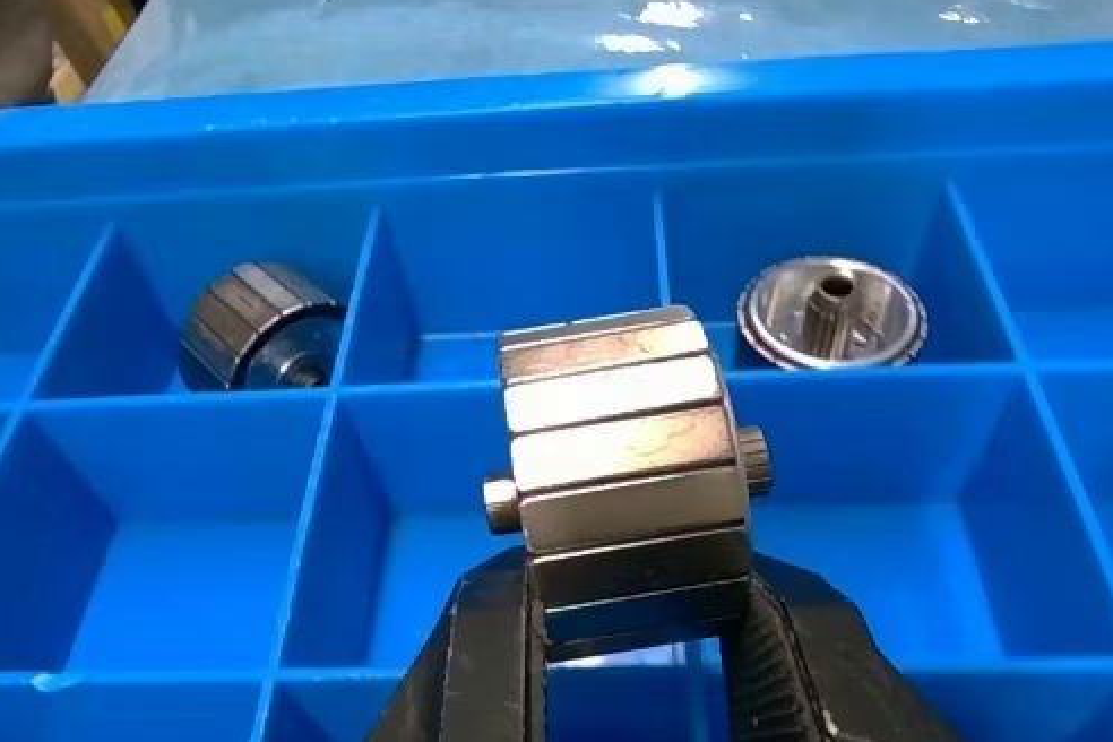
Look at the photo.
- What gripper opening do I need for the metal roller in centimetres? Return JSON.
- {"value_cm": 3.0}
